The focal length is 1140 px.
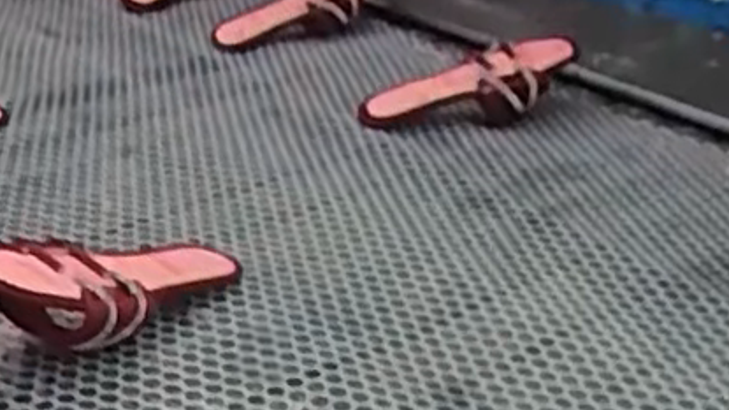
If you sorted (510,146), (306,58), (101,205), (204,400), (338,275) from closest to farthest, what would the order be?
(204,400), (338,275), (101,205), (510,146), (306,58)

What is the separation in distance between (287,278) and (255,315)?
75 mm

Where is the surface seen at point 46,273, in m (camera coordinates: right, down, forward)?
(-0.215, 0.046, 0.760)

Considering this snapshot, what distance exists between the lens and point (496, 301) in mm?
894

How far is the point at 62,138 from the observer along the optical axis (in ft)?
3.879

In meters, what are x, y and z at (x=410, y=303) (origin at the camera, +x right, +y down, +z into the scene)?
(0.035, 0.076, 0.888)

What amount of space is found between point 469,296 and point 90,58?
75.2 cm

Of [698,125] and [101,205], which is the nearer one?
[101,205]

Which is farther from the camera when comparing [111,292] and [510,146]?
[510,146]

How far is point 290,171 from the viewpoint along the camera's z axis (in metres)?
1.124

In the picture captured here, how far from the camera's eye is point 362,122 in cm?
121.8

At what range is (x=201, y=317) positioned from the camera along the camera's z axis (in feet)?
2.758

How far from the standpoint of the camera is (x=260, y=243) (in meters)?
0.990

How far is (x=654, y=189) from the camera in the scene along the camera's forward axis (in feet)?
3.613

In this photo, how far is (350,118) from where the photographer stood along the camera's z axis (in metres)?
1.211

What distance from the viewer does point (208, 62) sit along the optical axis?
143.1 cm

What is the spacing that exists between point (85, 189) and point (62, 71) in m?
0.341

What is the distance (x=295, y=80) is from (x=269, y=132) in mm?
185

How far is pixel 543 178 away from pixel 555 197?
4.5cm

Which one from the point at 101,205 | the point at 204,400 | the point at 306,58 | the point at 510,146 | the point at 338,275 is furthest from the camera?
the point at 306,58

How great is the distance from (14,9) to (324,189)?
87.7 cm

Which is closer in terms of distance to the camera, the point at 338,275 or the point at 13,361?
the point at 13,361

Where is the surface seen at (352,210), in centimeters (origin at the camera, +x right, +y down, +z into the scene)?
(-1.2, 0.5, 104.1)
